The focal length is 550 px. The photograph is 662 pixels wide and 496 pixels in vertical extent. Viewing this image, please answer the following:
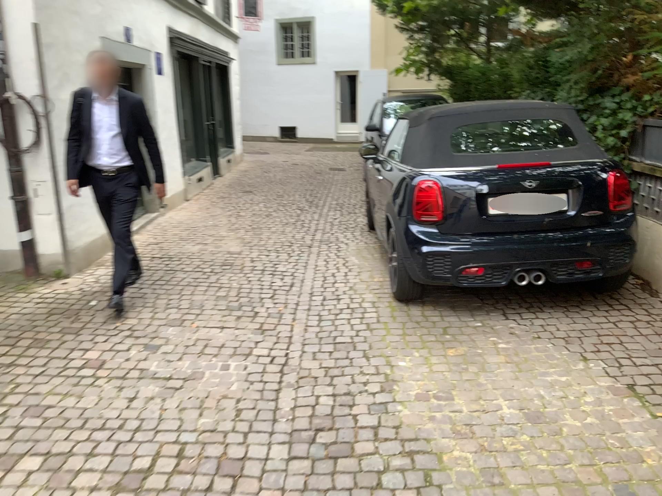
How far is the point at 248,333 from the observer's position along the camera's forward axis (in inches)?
137

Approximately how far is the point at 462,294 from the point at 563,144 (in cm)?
122

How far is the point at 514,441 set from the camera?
7.68 ft

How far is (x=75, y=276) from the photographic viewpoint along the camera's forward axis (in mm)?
4426

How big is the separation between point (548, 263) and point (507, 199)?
20.7 inches

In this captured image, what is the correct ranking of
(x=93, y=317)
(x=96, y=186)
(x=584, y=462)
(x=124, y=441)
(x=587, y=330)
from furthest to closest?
(x=96, y=186) → (x=93, y=317) → (x=587, y=330) → (x=124, y=441) → (x=584, y=462)

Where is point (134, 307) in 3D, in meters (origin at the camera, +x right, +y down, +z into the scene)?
(-1.34, 0.42, 3.87)

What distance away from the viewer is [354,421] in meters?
2.53

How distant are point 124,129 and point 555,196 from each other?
9.82 feet

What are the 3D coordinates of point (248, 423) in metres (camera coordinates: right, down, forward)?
(-0.36, 0.81, 2.55)

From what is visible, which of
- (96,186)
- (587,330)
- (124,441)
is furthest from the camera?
(96,186)

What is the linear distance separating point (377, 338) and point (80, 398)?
167 cm

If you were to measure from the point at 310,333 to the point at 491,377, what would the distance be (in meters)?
1.15

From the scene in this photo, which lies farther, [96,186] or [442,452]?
[96,186]

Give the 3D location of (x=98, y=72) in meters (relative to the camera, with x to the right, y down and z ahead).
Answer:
(-1.55, -1.20, 3.74)

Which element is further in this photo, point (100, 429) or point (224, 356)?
point (224, 356)

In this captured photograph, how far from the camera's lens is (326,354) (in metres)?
3.20

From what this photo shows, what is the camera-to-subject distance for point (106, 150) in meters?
3.90

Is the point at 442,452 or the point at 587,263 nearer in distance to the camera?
the point at 442,452

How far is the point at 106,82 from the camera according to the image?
3777mm

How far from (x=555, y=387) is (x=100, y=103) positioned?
338 cm

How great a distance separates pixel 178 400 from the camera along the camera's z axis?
8.98ft

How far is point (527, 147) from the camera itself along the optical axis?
364cm
